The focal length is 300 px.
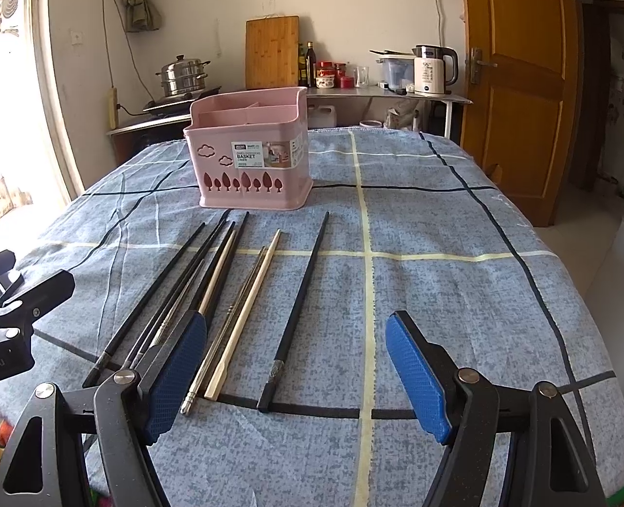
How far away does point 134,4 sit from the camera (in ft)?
3.549

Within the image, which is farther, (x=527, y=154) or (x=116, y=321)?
(x=527, y=154)

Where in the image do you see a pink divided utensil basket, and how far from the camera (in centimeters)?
[253,161], 33.9 centimeters

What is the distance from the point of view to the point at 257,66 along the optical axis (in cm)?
142.9

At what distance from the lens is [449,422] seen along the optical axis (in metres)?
0.062

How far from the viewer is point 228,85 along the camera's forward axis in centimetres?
155.3

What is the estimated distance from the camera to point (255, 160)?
337 mm

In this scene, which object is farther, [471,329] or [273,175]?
[273,175]

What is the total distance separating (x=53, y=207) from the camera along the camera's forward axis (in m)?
1.223

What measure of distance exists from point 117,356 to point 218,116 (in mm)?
314

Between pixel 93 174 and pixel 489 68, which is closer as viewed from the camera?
pixel 489 68

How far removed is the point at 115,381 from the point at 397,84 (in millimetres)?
1606

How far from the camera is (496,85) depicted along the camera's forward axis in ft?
3.612

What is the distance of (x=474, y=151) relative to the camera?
133.0cm

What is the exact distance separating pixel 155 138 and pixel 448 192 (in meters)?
1.575

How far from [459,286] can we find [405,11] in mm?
1723

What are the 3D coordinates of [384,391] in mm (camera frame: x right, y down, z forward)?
(47, 88, 172)

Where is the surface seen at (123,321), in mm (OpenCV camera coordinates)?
(-164, 62, 221)
